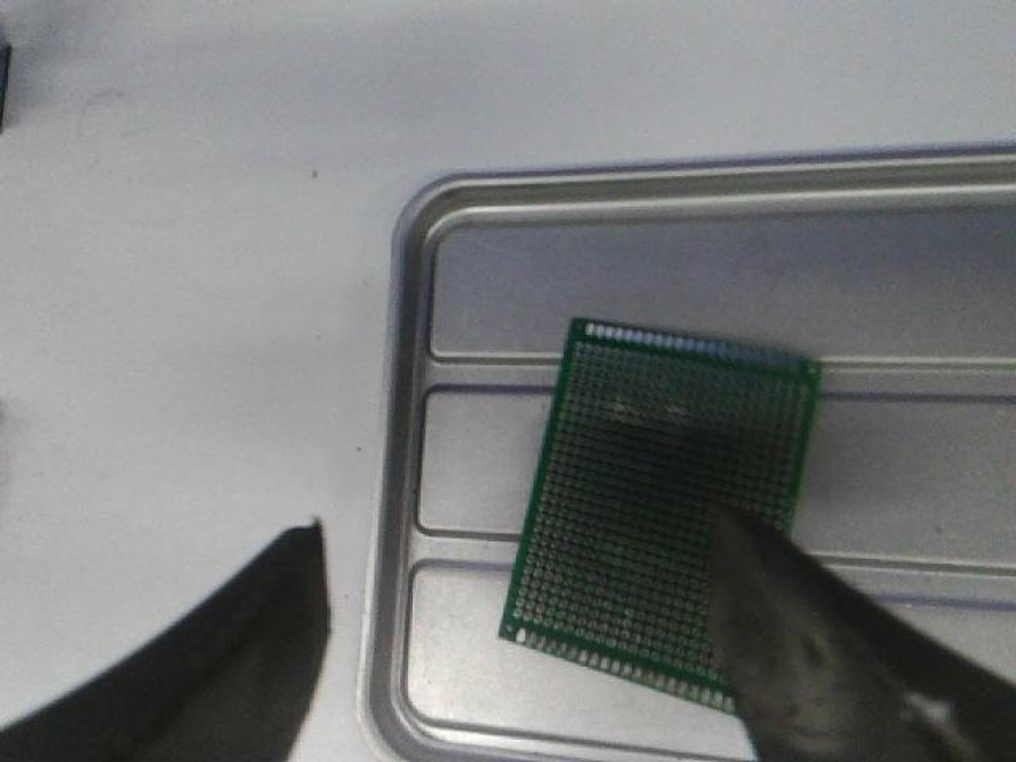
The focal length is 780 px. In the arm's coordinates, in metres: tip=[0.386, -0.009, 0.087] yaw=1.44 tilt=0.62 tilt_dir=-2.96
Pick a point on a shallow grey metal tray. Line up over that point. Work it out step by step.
Shallow grey metal tray: pixel (416, 477)
Spot straight below the gripper: (592, 564)
Offset right in the picture ≈ -0.045 m
Offset up in the picture ≈ 0.023 m
Picture right, in the arm's axes = (cos(yaw), sin(yaw)) = (cos(1.44), sin(1.44)) = (0.130, 0.991)
Picture up, in the arm's axes = (-sin(yaw), cos(yaw)) = (-0.991, 0.130)
Move = offset right * picture right + offset up * picture up = -0.045 * (0.130, 0.991) + 0.023 * (-0.991, 0.130) = (-0.029, -0.042) m
Goal = tip + move = (0.386, -0.009) + (-0.029, -0.042) = (0.357, -0.051) m
Distance to move = sqrt((-0.029)^2 + (-0.042)^2) = 0.051 m
Already lined up (within 0.02 m)? 0.051 >= 0.02, so no
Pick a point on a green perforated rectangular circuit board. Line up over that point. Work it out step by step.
Green perforated rectangular circuit board: pixel (667, 500)
Spot straight below the gripper: (592, 564)
Offset right in the picture ≈ 0.019 m
Offset up in the picture ≈ 0.015 m
Picture right, in the arm's axes = (cos(yaw), sin(yaw)) = (cos(1.44), sin(1.44)) = (0.130, 0.991)
Picture up, in the arm's axes = (-sin(yaw), cos(yaw)) = (-0.991, 0.130)
Move = offset right * picture right + offset up * picture up = 0.019 * (0.130, 0.991) + 0.015 * (-0.991, 0.130) = (-0.012, 0.021) m
Goal = tip + move = (0.386, -0.009) + (-0.012, 0.021) = (0.374, 0.012) m
Distance to move = sqrt((-0.012)^2 + 0.021^2) = 0.024 m
Already lined up (within 0.02 m)? 0.024 >= 0.02, so no
